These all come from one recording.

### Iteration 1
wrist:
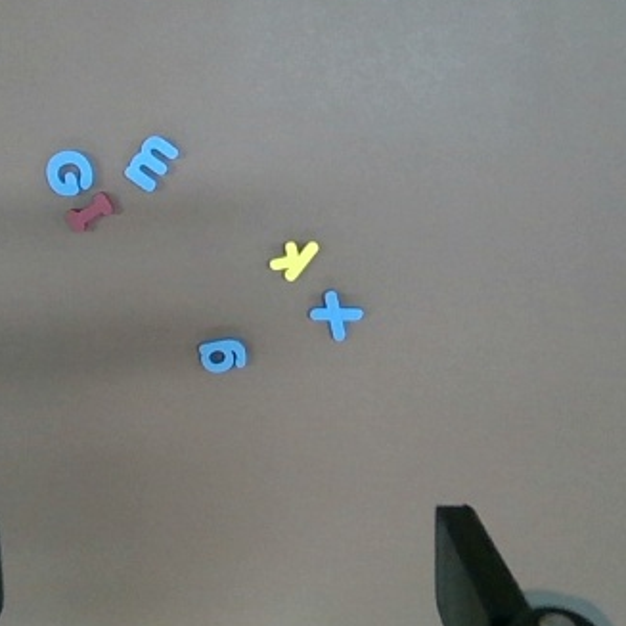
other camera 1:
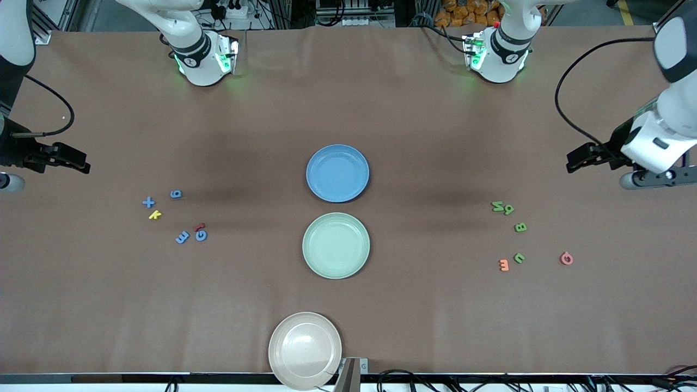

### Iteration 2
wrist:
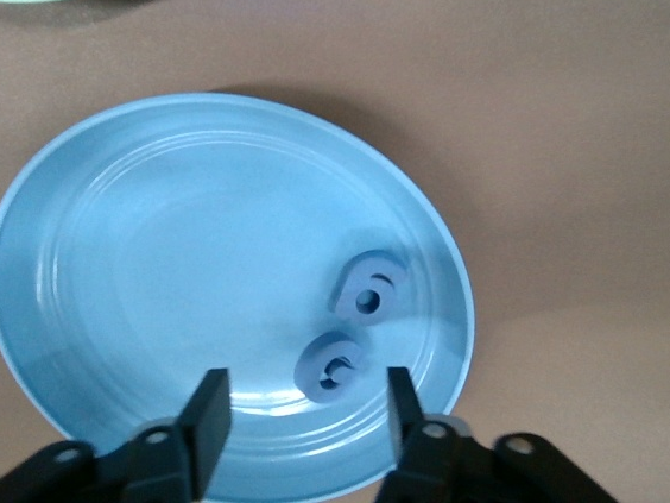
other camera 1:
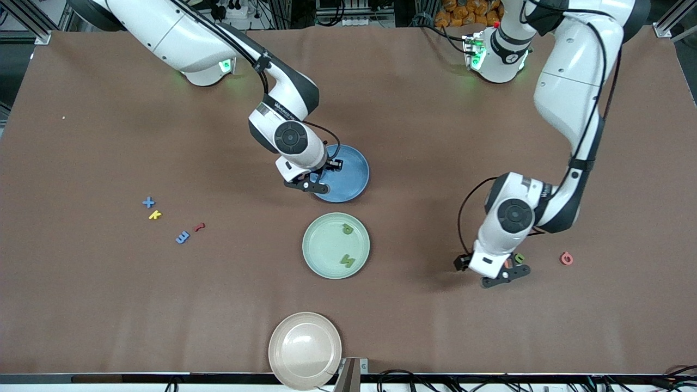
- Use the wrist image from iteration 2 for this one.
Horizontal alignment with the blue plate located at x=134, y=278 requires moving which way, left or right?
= left
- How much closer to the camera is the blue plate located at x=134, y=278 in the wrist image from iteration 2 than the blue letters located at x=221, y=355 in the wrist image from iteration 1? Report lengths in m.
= 0.343
